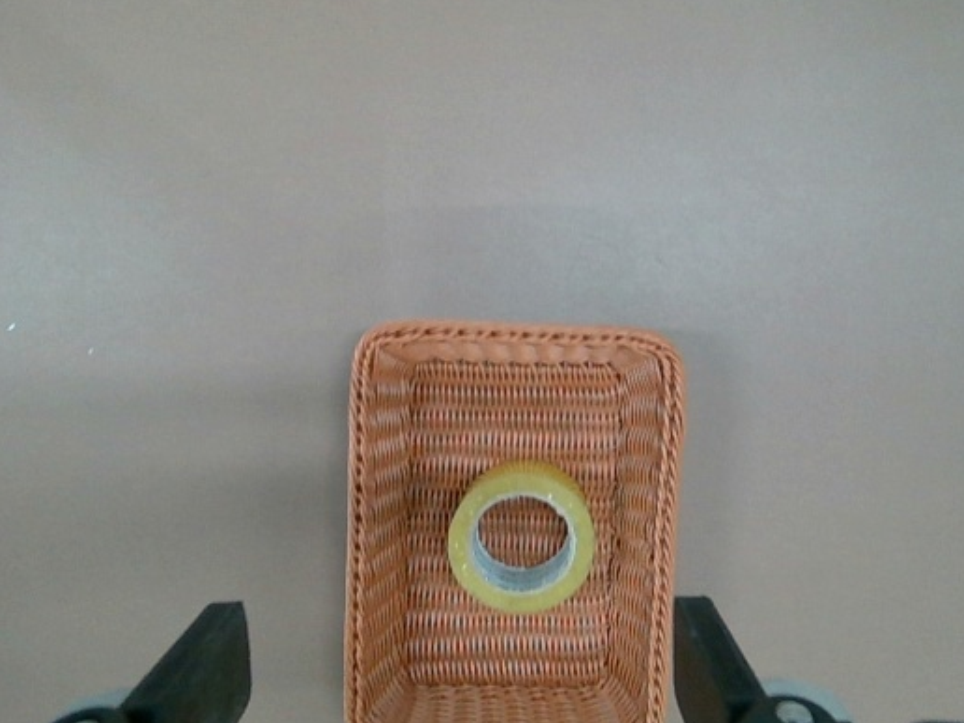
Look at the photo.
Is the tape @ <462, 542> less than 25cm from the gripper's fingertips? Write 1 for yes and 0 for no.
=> 0
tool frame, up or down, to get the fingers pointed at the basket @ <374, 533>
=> down
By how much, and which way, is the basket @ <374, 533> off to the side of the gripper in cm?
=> 8.9cm to the left
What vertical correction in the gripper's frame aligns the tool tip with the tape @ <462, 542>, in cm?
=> 13.3cm down
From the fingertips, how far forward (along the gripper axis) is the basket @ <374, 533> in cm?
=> 38.0cm
